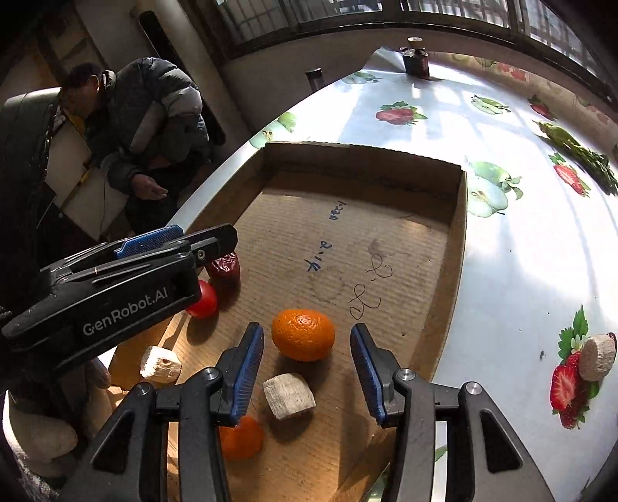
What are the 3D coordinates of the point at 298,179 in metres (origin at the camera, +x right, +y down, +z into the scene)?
(-0.007, -0.089, 0.232)

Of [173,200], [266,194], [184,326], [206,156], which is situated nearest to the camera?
[184,326]

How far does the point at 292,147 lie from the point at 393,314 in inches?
7.08

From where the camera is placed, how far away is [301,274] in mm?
174

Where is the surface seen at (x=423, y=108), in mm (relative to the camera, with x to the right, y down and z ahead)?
(175, -234, 261)

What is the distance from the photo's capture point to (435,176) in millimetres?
158

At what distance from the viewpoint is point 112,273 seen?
0.071 m

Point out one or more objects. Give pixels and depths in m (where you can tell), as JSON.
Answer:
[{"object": "pale round slice", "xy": [597, 357]}, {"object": "shallow brown corrugated-cardboard tray", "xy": [440, 278], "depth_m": 0.138}, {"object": "pale beige cut chunk", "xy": [289, 395], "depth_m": 0.111}, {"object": "round orange tangerine", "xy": [303, 334], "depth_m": 0.119}]

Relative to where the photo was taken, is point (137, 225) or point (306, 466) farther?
point (137, 225)

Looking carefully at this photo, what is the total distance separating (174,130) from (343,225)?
82.9 centimetres

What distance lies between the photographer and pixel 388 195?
18.8 cm

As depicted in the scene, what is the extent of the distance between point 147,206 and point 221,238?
2.683 ft

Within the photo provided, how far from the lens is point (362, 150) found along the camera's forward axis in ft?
0.589

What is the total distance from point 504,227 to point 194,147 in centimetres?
101.2

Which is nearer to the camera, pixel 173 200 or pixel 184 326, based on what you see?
pixel 184 326

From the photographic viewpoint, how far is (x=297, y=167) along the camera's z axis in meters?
0.232

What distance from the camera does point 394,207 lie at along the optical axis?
0.180 m

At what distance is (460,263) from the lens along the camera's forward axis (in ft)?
0.350
